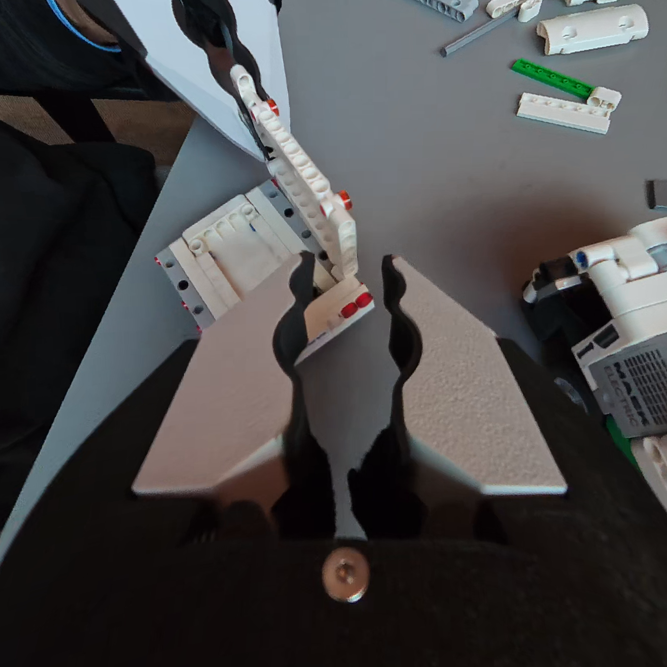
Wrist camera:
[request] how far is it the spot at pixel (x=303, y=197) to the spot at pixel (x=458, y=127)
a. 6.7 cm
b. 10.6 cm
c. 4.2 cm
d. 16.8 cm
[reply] b.
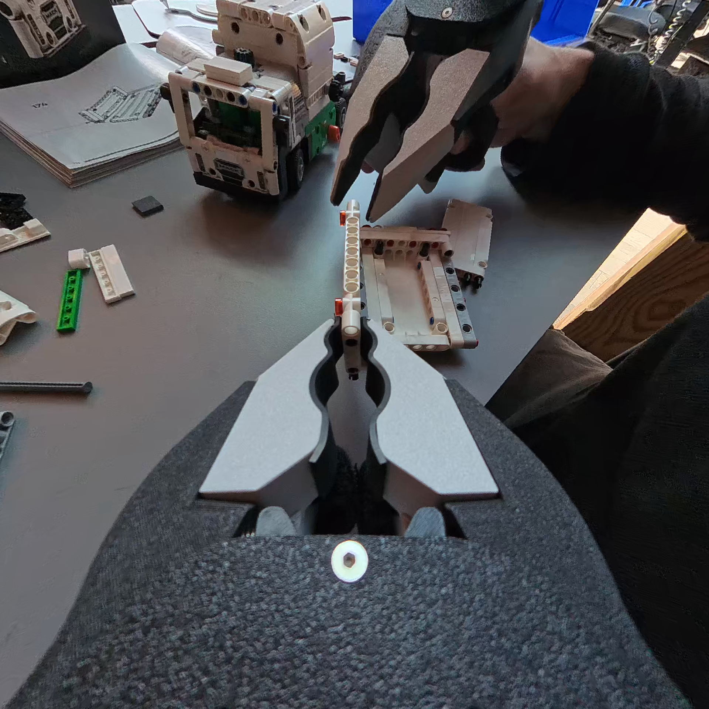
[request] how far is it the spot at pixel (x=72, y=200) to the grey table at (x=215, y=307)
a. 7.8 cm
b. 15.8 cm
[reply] b.
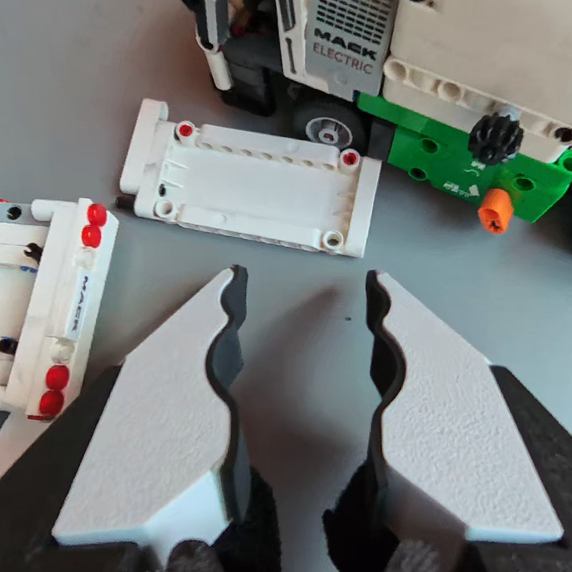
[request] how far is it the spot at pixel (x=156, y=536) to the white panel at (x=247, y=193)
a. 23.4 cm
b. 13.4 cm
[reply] b.
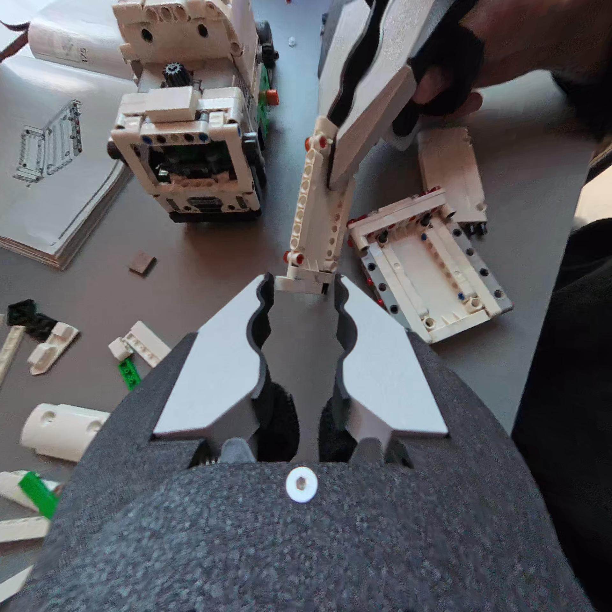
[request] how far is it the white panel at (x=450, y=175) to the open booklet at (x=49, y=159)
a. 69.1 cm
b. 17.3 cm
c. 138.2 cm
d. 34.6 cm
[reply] d.
